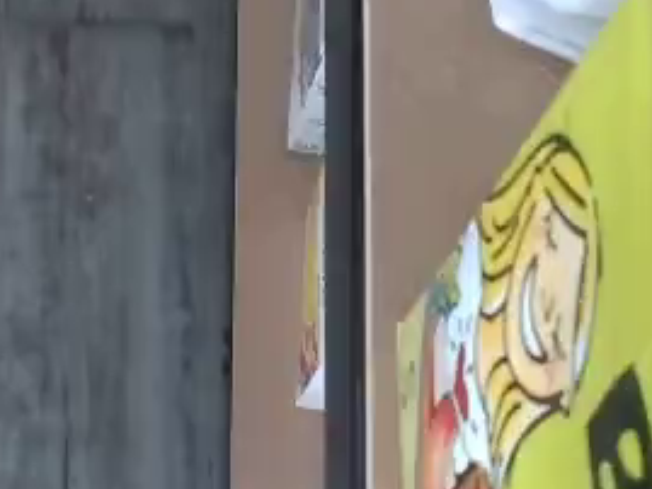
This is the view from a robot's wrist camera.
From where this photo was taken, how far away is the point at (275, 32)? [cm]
Roughly 103.3 centimeters.
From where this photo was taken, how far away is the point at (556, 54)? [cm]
Roughly 31.6 centimeters.
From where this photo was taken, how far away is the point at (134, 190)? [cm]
Roughly 106.8 centimeters.
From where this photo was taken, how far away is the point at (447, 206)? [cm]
Roughly 30.4 centimeters.
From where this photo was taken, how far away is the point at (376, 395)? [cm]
Roughly 29.1 centimeters.
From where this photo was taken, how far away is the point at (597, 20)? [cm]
Roughly 29.3 centimeters.
